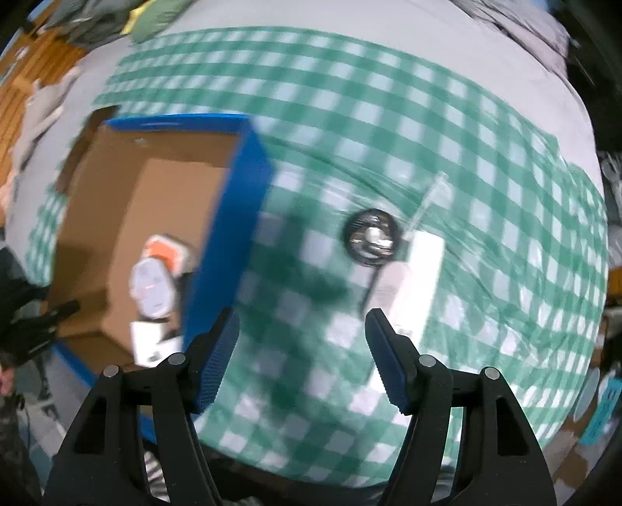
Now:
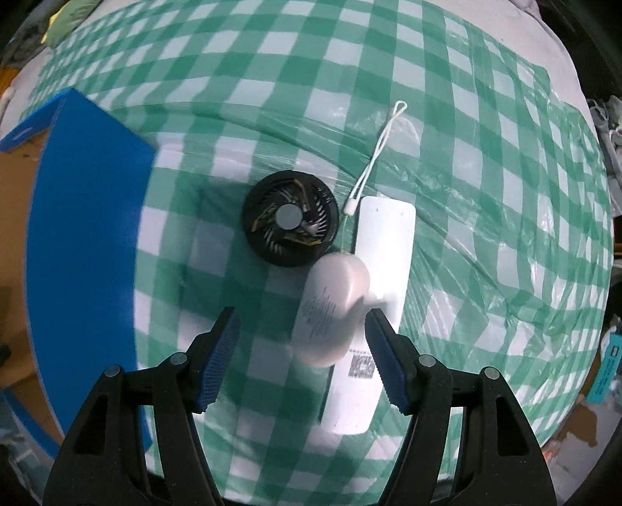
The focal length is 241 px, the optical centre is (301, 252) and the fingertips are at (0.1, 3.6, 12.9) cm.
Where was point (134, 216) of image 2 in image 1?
[257, 217]
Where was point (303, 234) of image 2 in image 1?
[379, 246]
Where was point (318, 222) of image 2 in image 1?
[389, 241]
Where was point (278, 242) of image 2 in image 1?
[365, 249]
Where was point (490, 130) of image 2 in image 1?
[499, 192]
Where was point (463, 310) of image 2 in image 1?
[468, 310]
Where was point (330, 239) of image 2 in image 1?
[394, 252]
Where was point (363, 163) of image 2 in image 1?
[415, 210]
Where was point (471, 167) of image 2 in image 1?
[482, 218]
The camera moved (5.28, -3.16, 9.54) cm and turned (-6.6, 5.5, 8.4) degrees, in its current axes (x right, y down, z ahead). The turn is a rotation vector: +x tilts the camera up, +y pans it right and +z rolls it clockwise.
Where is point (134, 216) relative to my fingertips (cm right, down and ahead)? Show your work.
Match in image 1: (257, 217)
Lens distortion: too large to triangulate
Estimated depth ≈ 15.6 cm
Right of the camera ≈ -13.2 cm
Down from the camera ≈ -2.8 cm
Offset = (right, down, depth) - fingertips = (-13.2, -2.8, 15.6) - (0.1, 3.6, 12.9) = (-13.3, -6.4, 2.7) cm
Between the fingers? no
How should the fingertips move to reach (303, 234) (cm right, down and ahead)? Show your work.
Match in image 1: (379, 246)
Lens distortion: too large to triangulate
Estimated depth ≈ 13.8 cm
Right of the camera = (x - centre x) * depth / focal length = (303 - 301) * 13.8 / 241 = 0.1 cm
Down from the camera = (y - centre y) * depth / focal length = (234 - 252) * 13.8 / 241 = -1.0 cm
Offset = (right, down, depth) - fingertips = (0.1, -1.0, 13.8) - (0.1, 3.6, 12.9) = (0.0, -4.6, 0.9) cm
Between the fingers? no
